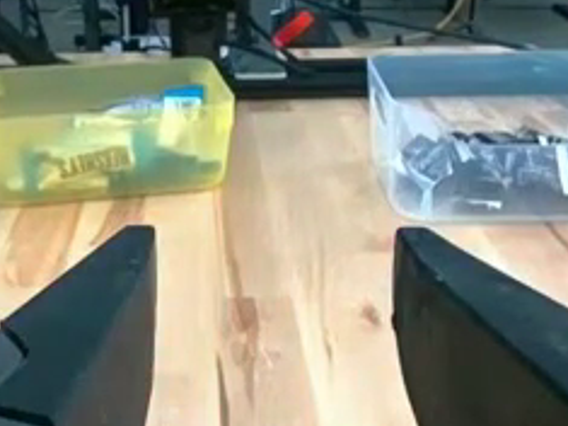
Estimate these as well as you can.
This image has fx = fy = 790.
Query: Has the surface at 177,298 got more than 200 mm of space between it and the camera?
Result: Yep.
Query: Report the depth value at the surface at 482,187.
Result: Roughly 525 mm from the viewpoint.
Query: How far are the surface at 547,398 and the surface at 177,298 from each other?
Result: 381 mm
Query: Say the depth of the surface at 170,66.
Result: Around 645 mm.
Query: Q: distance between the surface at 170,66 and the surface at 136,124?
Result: Estimated: 124 mm.
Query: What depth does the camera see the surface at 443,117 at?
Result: The depth is 636 mm.
